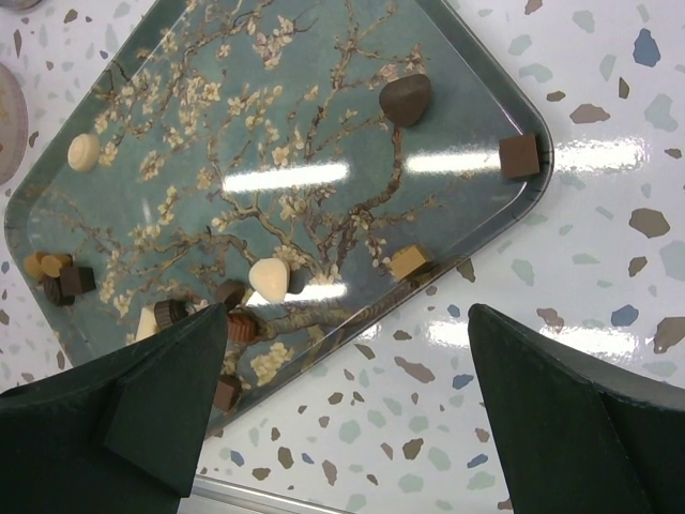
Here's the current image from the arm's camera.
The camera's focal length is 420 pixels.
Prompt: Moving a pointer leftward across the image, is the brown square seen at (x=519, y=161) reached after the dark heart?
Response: No

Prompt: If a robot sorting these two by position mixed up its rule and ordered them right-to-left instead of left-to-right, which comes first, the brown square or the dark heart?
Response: The brown square

